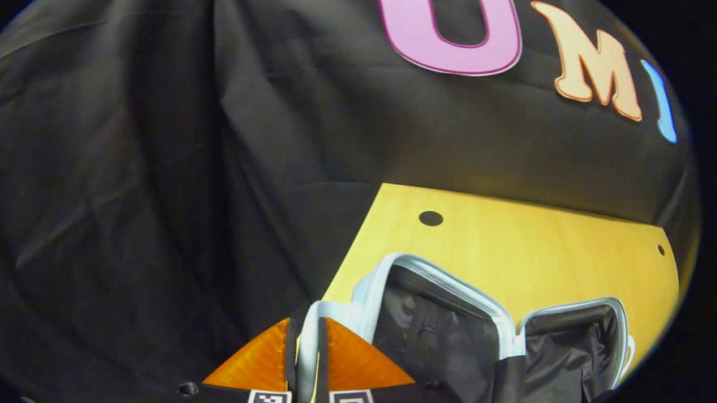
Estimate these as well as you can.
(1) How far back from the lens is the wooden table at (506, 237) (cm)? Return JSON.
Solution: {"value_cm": 44.9}
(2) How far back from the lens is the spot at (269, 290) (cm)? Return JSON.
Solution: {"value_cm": 80.6}
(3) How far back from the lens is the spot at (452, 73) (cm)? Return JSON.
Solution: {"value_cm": 42.9}
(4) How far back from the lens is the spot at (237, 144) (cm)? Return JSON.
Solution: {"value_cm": 64.4}
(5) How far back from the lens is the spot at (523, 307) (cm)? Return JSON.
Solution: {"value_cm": 30.9}
